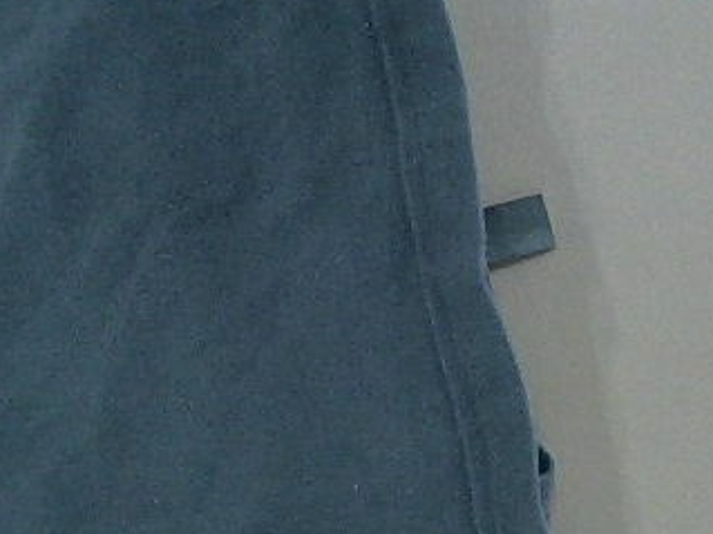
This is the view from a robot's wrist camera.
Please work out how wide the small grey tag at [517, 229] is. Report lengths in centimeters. Approximately 1.8 cm.
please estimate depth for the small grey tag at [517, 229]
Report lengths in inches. Approximately 11.7 in.
